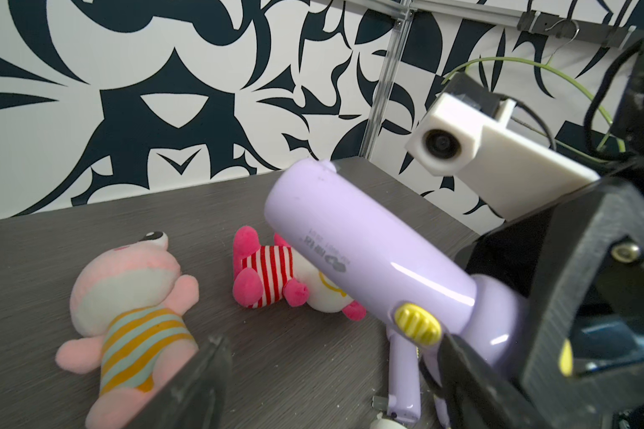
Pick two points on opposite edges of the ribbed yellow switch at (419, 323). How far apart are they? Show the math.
Actual span ≈ 1.2 cm
Edge pixels: (409, 337), (428, 312)
Span in the image = √((428 - 409)² + (337 - 312)²) = 31 px
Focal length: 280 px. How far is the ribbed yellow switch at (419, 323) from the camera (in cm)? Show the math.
Distance = focal length · actual span / span in the image = 280 · 1.2 / 31 = 10.8 cm
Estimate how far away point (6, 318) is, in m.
0.318
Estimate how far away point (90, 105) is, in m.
0.451
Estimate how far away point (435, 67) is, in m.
0.797
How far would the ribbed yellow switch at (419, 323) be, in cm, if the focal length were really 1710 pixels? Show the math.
Distance = focal length · actual span / span in the image = 1710 · 1.2 / 31 = 66.2 cm
